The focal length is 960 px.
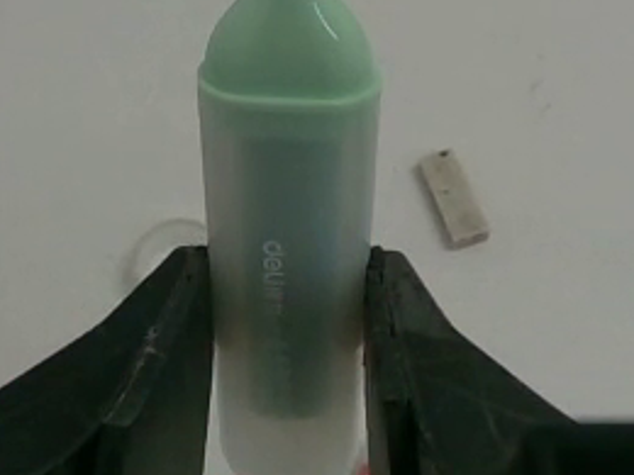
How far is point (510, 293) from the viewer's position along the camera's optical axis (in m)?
0.480

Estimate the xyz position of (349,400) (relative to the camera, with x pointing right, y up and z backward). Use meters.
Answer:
(0.005, -0.026, -0.154)

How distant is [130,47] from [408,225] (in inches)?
8.10

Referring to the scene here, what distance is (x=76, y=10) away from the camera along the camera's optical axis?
587 mm

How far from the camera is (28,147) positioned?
0.542 metres

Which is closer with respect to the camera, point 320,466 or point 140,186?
point 320,466

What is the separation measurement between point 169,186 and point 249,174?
0.407m

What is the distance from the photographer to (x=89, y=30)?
0.580m

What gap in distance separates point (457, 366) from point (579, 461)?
0.201ft

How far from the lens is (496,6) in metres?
0.566

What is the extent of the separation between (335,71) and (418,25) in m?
0.464

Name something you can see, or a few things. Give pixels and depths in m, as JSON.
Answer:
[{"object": "pale green marker", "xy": [288, 154], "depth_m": 0.122}]

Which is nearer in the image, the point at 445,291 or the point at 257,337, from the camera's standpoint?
the point at 257,337

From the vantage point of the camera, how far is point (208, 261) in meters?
0.138

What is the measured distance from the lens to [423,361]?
0.097 m

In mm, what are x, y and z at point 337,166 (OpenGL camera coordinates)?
(3, 9, -124)

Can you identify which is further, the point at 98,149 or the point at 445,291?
the point at 98,149

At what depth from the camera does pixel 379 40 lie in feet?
1.837
